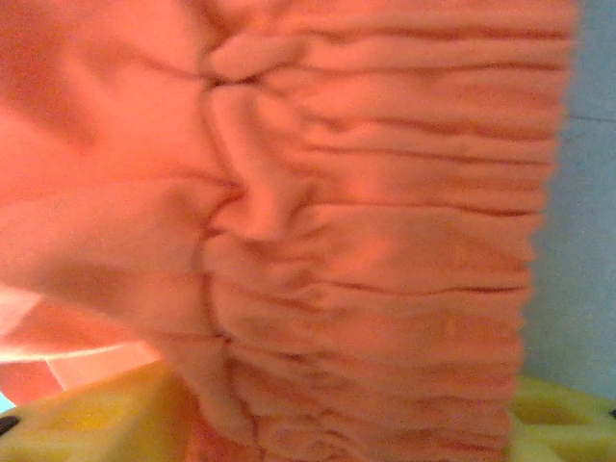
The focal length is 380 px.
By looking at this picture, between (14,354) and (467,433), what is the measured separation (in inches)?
3.90

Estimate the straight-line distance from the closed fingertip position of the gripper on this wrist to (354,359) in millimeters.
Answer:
33

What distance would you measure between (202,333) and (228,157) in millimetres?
32

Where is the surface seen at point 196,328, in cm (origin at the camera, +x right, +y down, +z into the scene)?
(-1.9, 1.8, 6.9)

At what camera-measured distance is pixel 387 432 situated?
0.07 meters

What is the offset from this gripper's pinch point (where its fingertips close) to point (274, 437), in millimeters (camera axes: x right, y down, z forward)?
(-7, 5, -20)

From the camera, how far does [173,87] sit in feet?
0.21

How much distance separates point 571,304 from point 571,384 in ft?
0.07

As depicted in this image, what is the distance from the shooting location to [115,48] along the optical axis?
6.5cm

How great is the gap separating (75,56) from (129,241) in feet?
0.12

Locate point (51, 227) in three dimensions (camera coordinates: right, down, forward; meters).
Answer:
(-0.047, -0.001, 0.070)

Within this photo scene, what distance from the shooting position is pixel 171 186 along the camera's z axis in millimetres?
66

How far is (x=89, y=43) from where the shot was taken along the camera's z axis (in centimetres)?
6.7

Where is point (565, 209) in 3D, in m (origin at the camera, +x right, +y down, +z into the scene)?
(0.044, -0.004, 0.063)

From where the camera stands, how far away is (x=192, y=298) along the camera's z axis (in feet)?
0.22

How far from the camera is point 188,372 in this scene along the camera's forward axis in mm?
69

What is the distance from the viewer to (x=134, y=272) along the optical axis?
0.226ft

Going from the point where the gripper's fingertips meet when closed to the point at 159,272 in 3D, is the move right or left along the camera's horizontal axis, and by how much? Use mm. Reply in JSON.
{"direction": "left", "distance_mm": 28}

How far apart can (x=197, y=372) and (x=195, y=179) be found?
0.04 meters

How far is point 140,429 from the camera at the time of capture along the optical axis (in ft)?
0.20
